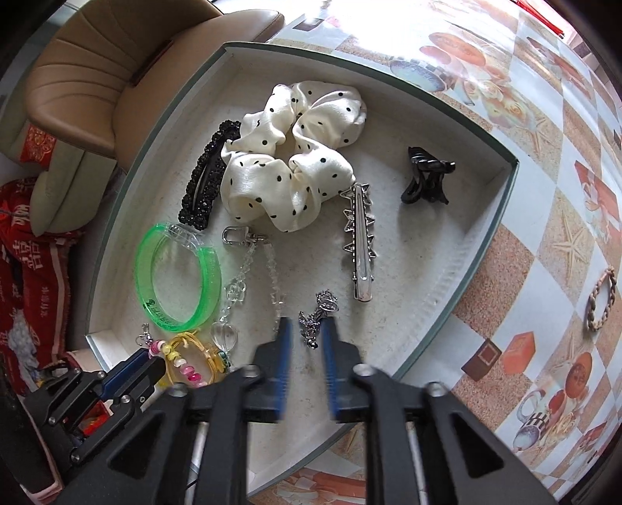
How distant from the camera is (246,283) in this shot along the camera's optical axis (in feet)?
0.46

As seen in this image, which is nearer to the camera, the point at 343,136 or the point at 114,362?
the point at 343,136

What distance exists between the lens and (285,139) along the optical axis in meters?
0.11

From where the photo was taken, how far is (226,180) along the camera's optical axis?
11.0cm

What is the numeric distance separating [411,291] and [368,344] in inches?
1.46

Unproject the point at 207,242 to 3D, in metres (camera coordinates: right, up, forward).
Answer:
(-0.063, 0.015, 0.146)

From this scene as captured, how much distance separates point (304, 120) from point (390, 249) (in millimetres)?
81

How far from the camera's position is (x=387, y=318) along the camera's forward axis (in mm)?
122

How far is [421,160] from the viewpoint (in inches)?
3.89

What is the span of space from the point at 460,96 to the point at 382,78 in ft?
0.24

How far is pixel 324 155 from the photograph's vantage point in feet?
0.32

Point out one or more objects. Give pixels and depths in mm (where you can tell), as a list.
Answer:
- small silver charm (315, 315): 130 mm
- white polka-dot scrunchie (292, 155)
- black beaded snap clip (205, 175): 139 mm
- silver star barrette (359, 248): 118 mm
- table (551, 241)
- shallow grey-lined tray (446, 264): 114 mm

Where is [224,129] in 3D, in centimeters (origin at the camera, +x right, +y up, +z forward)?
(-5.6, 9.4, 14.1)

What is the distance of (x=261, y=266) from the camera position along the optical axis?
0.14m

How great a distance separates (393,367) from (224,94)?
0.21m

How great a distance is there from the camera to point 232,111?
0.472 feet

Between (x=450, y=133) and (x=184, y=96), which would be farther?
(x=184, y=96)

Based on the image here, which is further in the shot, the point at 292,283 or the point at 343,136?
the point at 292,283
